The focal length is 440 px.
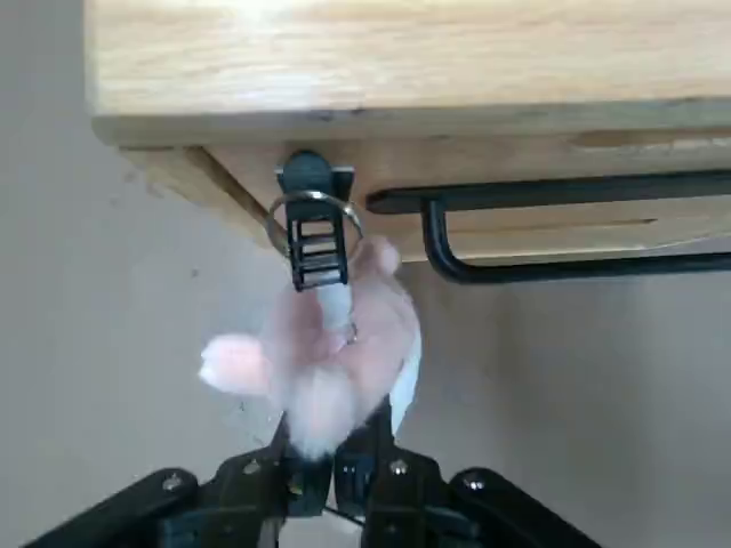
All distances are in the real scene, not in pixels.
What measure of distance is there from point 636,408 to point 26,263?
1.893 feet

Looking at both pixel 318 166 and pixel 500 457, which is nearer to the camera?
pixel 318 166

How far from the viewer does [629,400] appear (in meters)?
0.409

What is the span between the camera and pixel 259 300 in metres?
0.403

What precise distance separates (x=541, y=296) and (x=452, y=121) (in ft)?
1.187

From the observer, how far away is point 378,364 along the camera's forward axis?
0.478 feet

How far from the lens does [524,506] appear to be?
3.50 inches

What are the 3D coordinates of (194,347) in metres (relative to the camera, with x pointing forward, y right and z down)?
(0.398, -0.157, 0.062)

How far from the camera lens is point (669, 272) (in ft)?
0.513

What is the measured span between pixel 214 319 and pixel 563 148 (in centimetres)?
35.0

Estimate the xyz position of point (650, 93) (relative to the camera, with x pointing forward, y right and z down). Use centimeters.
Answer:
(8.2, 5.3, -3.5)

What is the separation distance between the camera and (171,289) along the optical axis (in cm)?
40.1

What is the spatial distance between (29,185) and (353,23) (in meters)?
0.449

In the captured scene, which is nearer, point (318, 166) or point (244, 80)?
point (244, 80)

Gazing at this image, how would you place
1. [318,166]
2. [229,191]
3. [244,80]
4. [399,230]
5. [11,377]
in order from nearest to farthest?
[244,80]
[318,166]
[229,191]
[399,230]
[11,377]

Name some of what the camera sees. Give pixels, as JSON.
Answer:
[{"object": "black hook", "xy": [316, 234]}]

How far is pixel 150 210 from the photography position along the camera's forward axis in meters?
0.404

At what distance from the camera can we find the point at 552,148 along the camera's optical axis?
0.380ft
